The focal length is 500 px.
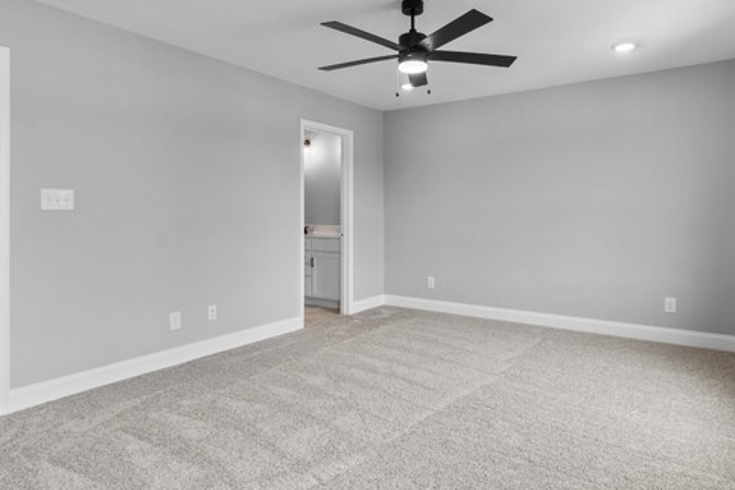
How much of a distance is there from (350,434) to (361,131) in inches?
152

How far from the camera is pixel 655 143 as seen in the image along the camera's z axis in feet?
14.4

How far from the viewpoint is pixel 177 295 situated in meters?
3.91

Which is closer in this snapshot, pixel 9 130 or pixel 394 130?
pixel 9 130

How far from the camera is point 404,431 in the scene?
270cm

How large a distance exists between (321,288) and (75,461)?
381 cm

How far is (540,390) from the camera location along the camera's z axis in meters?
3.29

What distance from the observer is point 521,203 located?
517 cm

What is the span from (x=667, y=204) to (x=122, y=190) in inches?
175

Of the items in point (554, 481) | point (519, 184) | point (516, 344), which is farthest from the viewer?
point (519, 184)

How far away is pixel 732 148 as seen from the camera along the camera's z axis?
402 cm

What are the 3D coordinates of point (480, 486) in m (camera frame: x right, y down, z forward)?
(0.48, 1.02, 2.15)

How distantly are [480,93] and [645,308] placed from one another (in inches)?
104

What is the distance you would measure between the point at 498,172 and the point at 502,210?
0.41 meters

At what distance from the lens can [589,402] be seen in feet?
10.1

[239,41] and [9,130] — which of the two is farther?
[239,41]

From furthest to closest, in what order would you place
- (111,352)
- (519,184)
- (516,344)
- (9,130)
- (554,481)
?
(519,184)
(516,344)
(111,352)
(9,130)
(554,481)

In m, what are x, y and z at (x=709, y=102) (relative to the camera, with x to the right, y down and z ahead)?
(2.91, -1.21, 4.10)

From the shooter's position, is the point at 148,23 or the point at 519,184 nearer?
the point at 148,23

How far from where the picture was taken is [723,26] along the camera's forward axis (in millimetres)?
3293

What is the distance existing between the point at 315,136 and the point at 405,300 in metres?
2.40

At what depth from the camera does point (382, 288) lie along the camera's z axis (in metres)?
6.25

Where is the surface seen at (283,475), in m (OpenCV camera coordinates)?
(-0.36, 1.01, 2.26)
